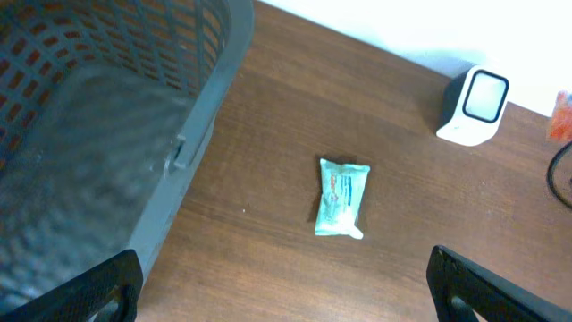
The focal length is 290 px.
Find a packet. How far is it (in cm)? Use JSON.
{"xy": [344, 177], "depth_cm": 49.1}
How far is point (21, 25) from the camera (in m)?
0.34
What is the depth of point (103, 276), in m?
0.08
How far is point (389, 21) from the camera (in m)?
0.52
